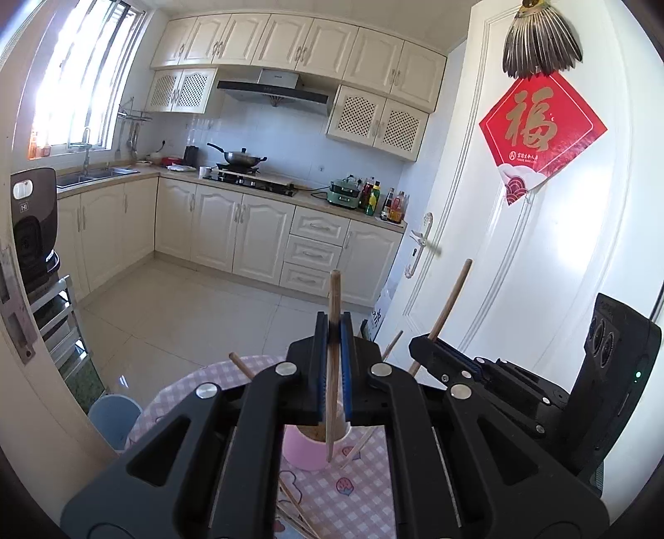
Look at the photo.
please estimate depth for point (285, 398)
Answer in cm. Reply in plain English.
Seen from the camera, point (285, 398) lies at a depth of 6.7cm.
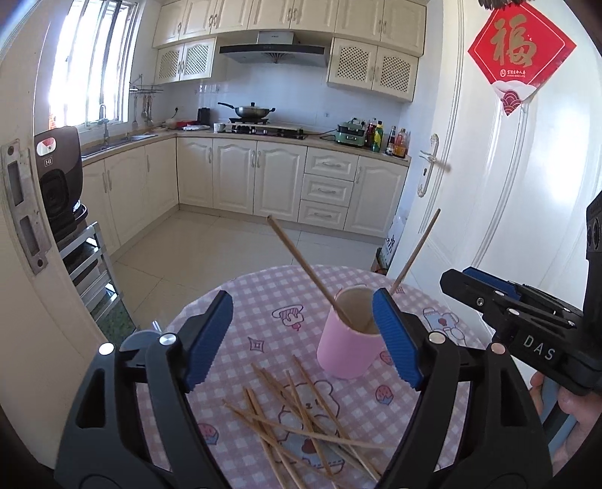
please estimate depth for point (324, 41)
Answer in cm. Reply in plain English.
Seen from the camera, point (324, 41) lies at a depth of 153.2cm.
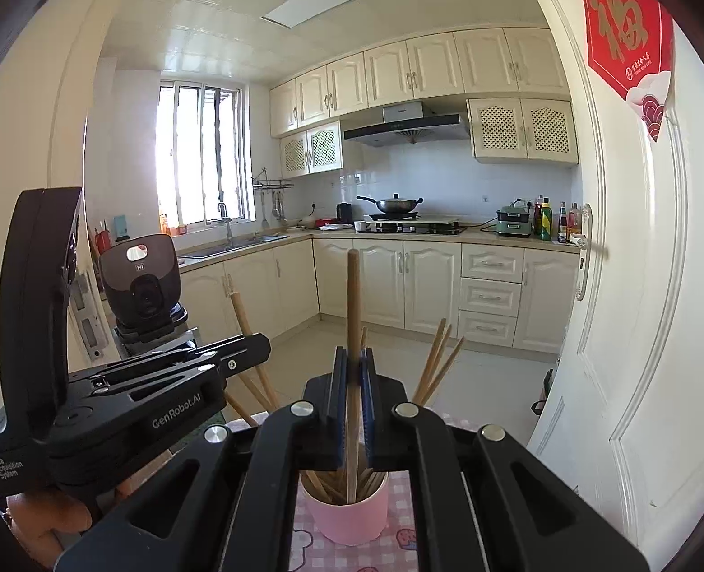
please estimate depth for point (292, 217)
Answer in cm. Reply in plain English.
Seen from the camera, point (292, 217) lies at a depth of 275.9cm.
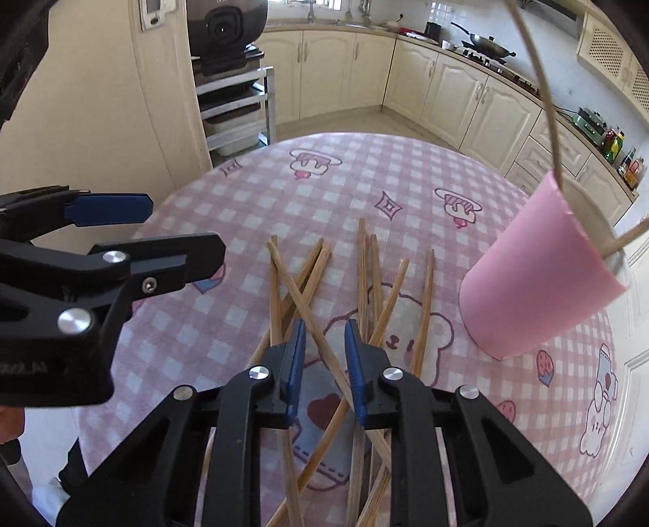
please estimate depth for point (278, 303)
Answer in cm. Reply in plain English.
Seen from the camera, point (278, 303) lies at a depth of 14.7cm.
